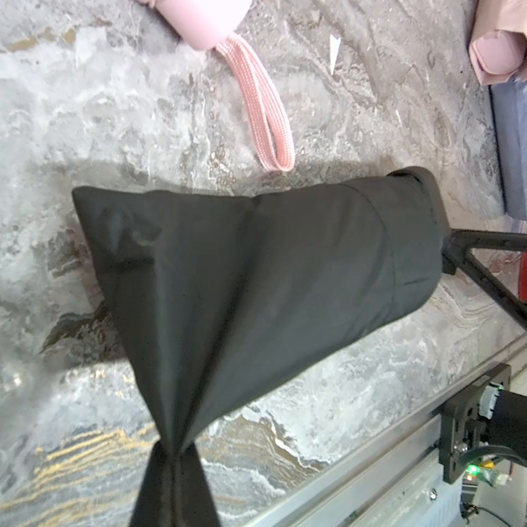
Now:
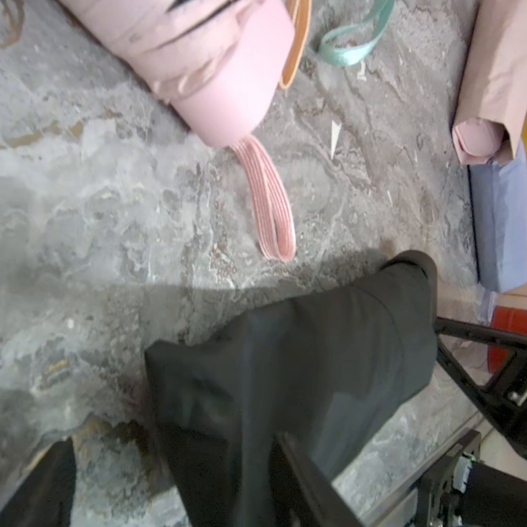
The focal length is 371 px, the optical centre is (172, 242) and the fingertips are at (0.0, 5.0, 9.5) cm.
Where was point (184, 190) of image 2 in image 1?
[177, 99]
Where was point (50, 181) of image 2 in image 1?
[48, 85]
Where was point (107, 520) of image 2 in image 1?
[125, 399]
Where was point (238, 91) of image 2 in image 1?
out of view
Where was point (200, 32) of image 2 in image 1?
out of view
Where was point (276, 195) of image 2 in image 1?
[269, 101]
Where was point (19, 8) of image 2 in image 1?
out of view
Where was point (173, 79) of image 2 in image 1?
out of view
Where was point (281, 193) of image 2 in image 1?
[275, 99]
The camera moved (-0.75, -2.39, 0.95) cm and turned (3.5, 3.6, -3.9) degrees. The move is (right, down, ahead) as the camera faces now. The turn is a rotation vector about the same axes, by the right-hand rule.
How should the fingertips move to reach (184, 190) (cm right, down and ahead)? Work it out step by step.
Same point in image 1: (177, 99)
Lens distortion: small, but non-square pixels can throw off triangulation
Depth ≈ 13.0 cm
Right of the camera = (x - centre x) · depth / focal length = (184 - 172) · 13.0 / 371 = 0.4 cm
Down from the camera = (y - centre y) · depth / focal length = (190 - 242) · 13.0 / 371 = -1.8 cm
From the fingertips = (right, down, depth) - fingertips = (0.4, -1.8, 13.0) - (0.0, 5.0, 9.5) = (0.4, -6.8, 3.5) cm
Would closing now pinch that exact spot? no
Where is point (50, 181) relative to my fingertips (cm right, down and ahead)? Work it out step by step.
Same point in image 1: (48, 85)
Lens distortion: small
Corrected for the turn = (48, 85) rotated by (-3.5, -3.6, 3.9) degrees = (35, 99)
Disparity in y = 99 - 181 = -82 px
Pixels from centre = 99 - 242 = -143 px
Depth = (focal length · move down - pixels from centre · move ahead) / disparity = (371 · (-2.39) - (-143) · 0.95) / (-82) = (-886.69 - (-135.85)) / (-82) = -750.84 / (-82) = 9.2 cm
Right of the camera = (x - centre x) · depth / focal length = (50 - 172) · 9.2 / 371 = -3.0 cm
Down from the camera = (y - centre y) · depth / focal length = (181 - 242) · 9.2 / 371 = -1.5 cm
From the fingertips = (right, down, depth) - fingertips = (-3.0, -1.5, 9.2) - (0.0, 5.0, 9.5) = (-3.0, -6.5, -0.3) cm
Would closing now pinch that exact spot? no
